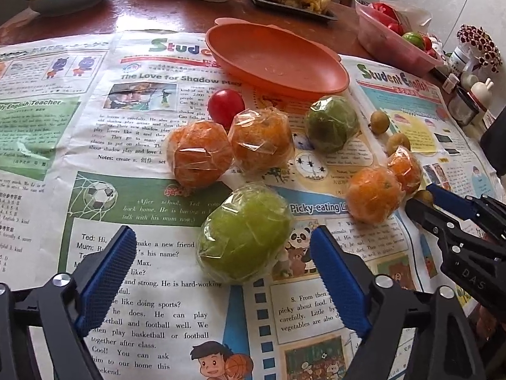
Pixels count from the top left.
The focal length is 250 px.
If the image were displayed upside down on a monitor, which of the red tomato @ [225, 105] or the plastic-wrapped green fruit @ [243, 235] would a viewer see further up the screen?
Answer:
The plastic-wrapped green fruit
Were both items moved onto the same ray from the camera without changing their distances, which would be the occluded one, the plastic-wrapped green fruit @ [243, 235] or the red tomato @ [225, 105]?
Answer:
The red tomato
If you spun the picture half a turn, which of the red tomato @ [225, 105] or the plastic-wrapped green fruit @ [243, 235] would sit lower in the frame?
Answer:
The red tomato
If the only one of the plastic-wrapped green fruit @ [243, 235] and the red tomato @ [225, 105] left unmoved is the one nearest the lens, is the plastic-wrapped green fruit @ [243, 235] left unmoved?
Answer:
Yes
